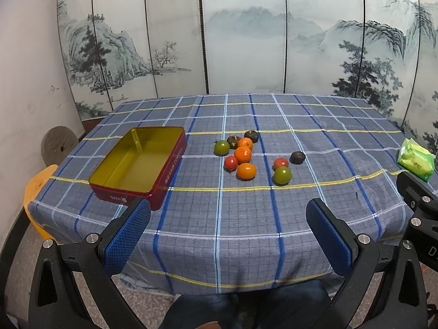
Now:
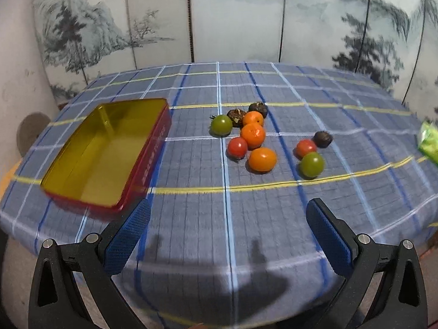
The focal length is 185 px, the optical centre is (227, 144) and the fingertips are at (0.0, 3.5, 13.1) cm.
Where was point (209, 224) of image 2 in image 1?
[206, 210]
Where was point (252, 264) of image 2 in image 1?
[230, 235]
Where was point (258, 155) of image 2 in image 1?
[243, 168]
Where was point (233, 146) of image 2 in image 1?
[228, 162]
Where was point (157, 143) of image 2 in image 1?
[176, 158]
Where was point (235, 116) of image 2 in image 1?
[232, 141]
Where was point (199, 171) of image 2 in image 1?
[204, 178]
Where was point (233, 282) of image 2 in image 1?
[217, 244]
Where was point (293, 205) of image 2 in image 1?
[264, 201]
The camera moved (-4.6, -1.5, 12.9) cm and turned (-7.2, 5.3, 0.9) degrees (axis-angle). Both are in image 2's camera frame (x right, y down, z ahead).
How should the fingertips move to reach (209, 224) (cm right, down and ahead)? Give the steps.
Same point in image 1: (206, 210)
Lens distortion: small
With the camera's turn undone = (206, 210) rotated by (7.2, -5.3, -0.9) degrees = (190, 186)
Disparity in y = 186 − 224 = -38 px
Pixels from centre = 186 − 144 = 42 px
Depth = (focal length × move down − pixels from centre × move ahead) / disparity = (185 × (-1.5) − 42 × 12.9) / (-38) = (-277.5 − 541.8) / (-38) = -819.3 / (-38) = 21.6 cm
Right of the camera ≈ -2.2 cm
Down from the camera ≈ 10.0 cm
Offset = (right, down, depth) − fingertips = (-2.2, 10.0, 21.6) − (0.0, 3.5, 13.1) = (-2.2, 6.5, 8.5) cm
Between the fingers? no
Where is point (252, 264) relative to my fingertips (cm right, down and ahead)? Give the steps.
Same point in image 1: (230, 235)
Lens distortion: too large to triangulate
Estimated depth ≈ 16.8 cm
Right of the camera ≈ 2.7 cm
Down from the camera ≈ 13.0 cm
Offset = (right, down, depth) − fingertips = (2.7, 13.0, 16.8) − (0.0, 3.5, 13.1) = (2.7, 9.5, 3.7) cm
Between the fingers? no
